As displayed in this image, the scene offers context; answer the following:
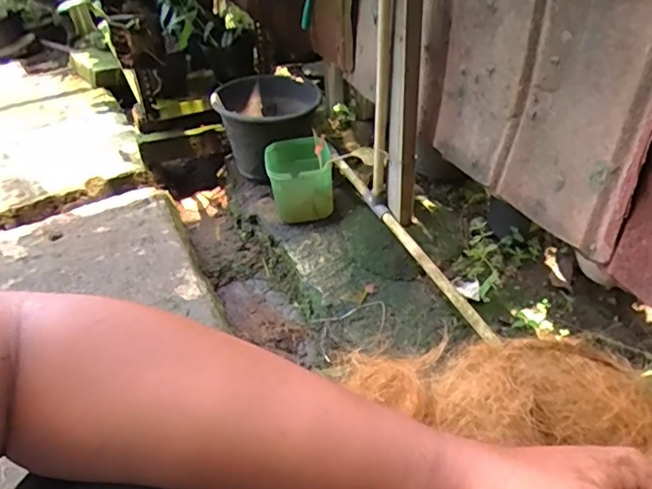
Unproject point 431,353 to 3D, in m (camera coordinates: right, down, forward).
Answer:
(0.183, 0.189, 0.928)

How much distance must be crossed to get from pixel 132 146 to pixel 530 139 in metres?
1.187

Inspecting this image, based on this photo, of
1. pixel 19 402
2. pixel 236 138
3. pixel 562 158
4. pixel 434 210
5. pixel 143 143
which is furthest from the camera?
pixel 143 143

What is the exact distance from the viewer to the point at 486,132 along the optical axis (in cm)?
91.0

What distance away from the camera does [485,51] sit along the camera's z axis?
863mm

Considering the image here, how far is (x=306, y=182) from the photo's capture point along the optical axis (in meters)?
1.194

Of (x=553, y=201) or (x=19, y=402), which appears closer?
(x=19, y=402)

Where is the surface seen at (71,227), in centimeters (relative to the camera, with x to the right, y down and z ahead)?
(-63.4, -4.3, 132.8)

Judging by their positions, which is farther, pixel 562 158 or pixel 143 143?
pixel 143 143

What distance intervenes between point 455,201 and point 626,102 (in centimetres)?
61.6

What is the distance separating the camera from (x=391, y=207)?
114.3 cm

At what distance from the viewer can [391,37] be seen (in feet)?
3.071

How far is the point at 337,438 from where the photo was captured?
0.889ft

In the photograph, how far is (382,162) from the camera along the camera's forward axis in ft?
3.638

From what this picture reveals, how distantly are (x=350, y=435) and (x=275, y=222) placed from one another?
40.42 inches

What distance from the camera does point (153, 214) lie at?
1.313 m

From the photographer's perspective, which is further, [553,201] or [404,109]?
[404,109]

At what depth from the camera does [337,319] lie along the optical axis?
1.057 metres

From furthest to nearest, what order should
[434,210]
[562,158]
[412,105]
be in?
[434,210] > [412,105] > [562,158]

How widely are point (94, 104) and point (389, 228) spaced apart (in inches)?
47.59

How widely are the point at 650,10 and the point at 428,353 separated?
1.943ft

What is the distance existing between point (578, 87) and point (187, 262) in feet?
2.706

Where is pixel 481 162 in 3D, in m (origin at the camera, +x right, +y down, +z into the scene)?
(0.267, -0.142, 0.920)
